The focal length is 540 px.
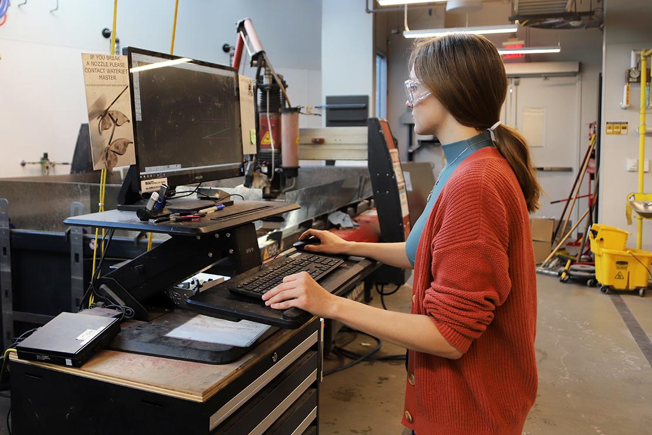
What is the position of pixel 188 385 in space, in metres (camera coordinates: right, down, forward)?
(-0.25, 0.31, 1.00)

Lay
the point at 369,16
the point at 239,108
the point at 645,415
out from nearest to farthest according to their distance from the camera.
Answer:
the point at 239,108
the point at 645,415
the point at 369,16

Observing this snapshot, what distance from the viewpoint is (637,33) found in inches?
202

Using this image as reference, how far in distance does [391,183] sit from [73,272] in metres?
1.65

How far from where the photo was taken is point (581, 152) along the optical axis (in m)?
7.28

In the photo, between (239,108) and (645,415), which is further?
(645,415)

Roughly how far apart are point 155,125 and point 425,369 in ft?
2.71

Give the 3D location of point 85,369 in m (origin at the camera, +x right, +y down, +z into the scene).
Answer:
(-0.48, 0.30, 1.08)

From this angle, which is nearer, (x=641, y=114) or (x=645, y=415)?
(x=645, y=415)

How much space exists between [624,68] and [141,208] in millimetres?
5300

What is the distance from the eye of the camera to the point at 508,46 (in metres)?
6.64

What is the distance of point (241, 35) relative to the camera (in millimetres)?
3225

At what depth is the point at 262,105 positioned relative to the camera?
9.84ft

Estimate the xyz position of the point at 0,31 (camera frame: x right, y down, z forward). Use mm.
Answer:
(-2930, -1673, 4868)

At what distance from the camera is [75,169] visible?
192 inches

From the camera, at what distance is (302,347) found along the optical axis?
55.7 inches

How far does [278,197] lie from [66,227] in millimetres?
1116

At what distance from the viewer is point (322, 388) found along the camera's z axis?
290 centimetres

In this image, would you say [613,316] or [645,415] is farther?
[613,316]

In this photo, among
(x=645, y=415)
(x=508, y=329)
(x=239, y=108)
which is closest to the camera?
(x=508, y=329)

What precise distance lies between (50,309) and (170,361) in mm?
1573

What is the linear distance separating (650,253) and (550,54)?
3.78 m

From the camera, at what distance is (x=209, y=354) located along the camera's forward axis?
1.11m
